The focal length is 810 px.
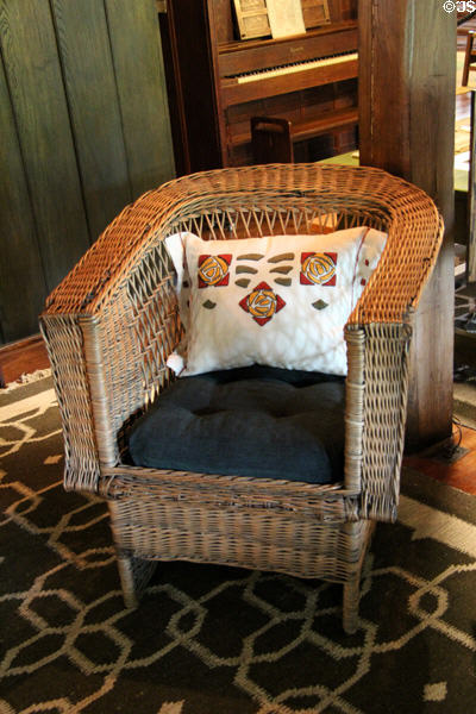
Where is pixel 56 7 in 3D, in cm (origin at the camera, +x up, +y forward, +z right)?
(120, 279, -62)

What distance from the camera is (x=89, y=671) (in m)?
1.53

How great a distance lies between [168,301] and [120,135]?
140cm

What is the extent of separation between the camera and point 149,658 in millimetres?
1543

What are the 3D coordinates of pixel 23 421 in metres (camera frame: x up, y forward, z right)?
(-0.20, 2.48, -0.66)

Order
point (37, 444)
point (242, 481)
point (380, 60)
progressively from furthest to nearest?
1. point (37, 444)
2. point (380, 60)
3. point (242, 481)

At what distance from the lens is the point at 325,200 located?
1.86 metres

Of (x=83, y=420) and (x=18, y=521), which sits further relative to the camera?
(x=18, y=521)

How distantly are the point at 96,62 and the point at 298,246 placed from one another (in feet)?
5.10

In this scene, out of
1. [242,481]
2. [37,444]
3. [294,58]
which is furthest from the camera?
[294,58]

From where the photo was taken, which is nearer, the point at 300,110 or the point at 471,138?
the point at 471,138

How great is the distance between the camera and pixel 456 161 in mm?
2639

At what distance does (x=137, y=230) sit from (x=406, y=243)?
571mm

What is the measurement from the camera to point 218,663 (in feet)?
4.98

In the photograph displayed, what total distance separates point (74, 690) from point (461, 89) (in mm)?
3106

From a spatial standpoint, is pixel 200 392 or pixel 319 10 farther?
pixel 319 10

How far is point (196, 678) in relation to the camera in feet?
4.88

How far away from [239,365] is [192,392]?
0.45ft

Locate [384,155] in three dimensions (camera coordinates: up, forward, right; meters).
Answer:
(0.48, 1.93, 0.35)

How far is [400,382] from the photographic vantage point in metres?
1.36

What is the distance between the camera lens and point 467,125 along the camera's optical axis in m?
3.28

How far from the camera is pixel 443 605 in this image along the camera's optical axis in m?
1.61

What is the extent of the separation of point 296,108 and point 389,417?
3.65 m
